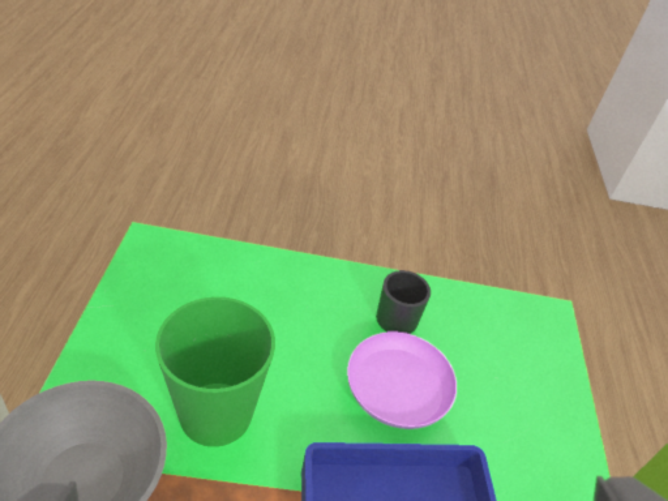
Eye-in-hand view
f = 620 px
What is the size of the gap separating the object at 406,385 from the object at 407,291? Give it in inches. 0.4 inches
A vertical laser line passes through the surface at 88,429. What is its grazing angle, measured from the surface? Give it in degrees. 48 degrees
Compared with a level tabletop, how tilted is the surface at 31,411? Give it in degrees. 60 degrees
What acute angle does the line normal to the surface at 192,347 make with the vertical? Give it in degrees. 82 degrees
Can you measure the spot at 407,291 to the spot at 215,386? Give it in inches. 8.6 inches
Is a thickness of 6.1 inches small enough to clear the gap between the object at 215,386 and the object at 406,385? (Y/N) N
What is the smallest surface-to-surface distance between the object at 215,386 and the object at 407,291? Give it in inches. 5.9 inches
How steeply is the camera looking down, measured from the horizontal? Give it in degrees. 44 degrees
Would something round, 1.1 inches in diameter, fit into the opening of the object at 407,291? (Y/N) Y
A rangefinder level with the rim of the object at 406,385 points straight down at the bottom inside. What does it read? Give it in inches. 0.6 inches
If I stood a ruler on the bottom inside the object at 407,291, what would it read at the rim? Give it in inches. 1.8 inches
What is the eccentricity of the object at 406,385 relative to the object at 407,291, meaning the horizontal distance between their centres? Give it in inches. 3.4 inches
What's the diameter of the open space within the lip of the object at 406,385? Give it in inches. 3.9 inches
